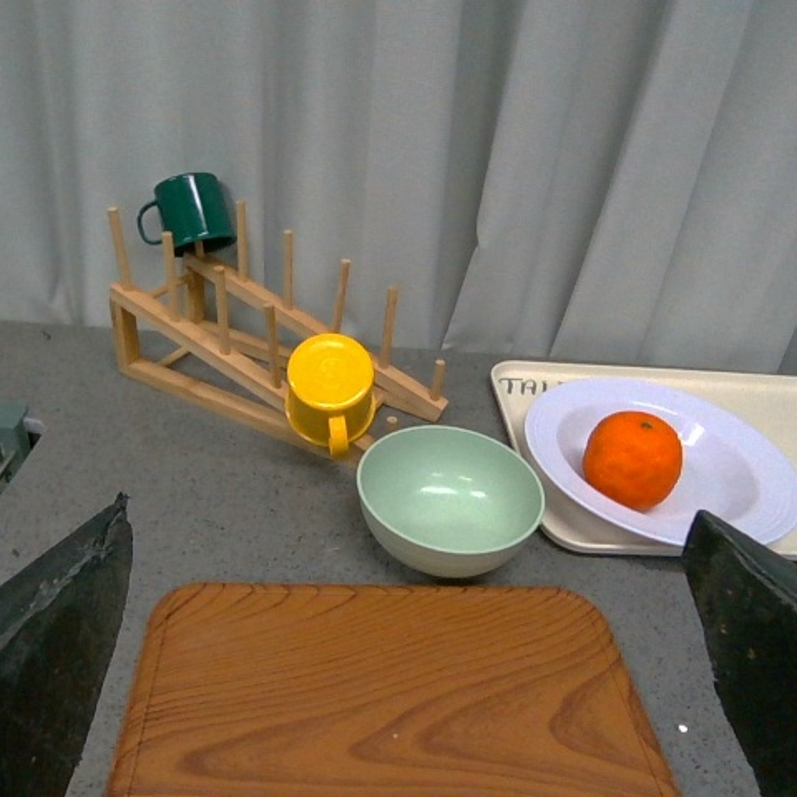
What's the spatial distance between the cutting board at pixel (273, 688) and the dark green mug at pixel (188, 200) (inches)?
Somewhere around 18.6 inches.

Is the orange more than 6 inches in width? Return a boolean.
false

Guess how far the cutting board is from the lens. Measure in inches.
Depth: 15.3 inches.

